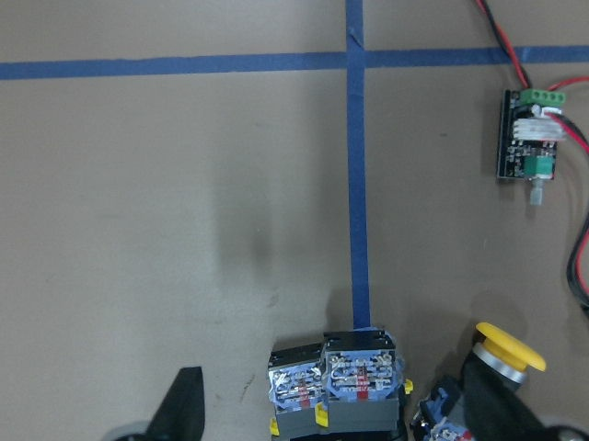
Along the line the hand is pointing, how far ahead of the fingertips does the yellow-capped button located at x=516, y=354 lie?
60 millimeters or so.

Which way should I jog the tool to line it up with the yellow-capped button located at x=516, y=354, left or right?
My answer: right.

